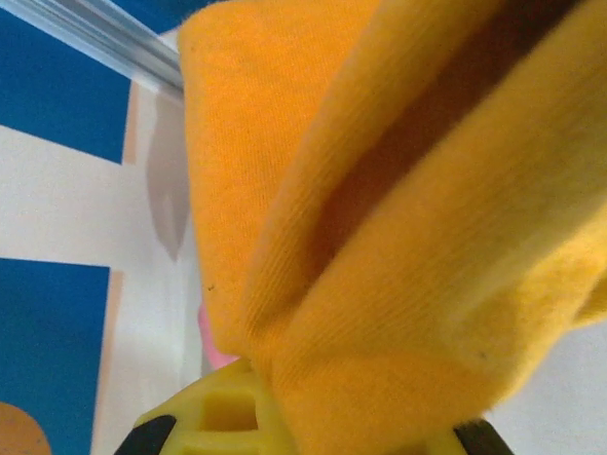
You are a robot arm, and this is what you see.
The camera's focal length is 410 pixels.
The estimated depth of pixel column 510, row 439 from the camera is 32.5 cm.
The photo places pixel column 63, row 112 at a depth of 37.0 cm.
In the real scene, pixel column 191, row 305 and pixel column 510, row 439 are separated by 35.7 cm, point to point.
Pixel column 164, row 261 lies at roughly 46.5 cm from the camera.
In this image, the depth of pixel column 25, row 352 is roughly 33.2 cm.
